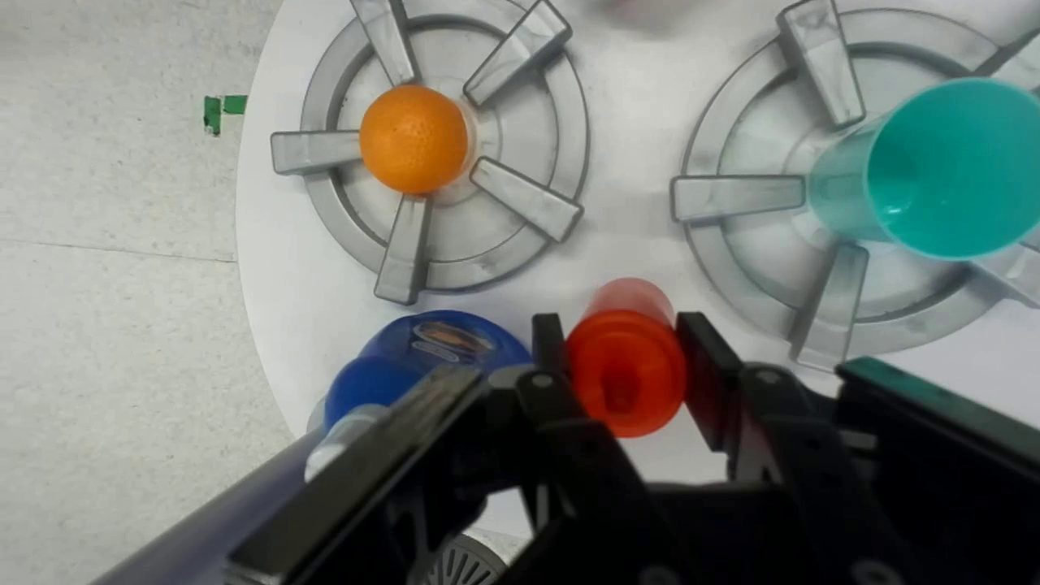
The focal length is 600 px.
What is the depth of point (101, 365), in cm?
88.5
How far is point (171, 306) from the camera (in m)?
0.855
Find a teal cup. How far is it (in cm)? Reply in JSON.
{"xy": [926, 181], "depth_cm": 20.4}
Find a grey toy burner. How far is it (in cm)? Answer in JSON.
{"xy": [445, 242], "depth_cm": 27.4}
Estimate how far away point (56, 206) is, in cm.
87.9
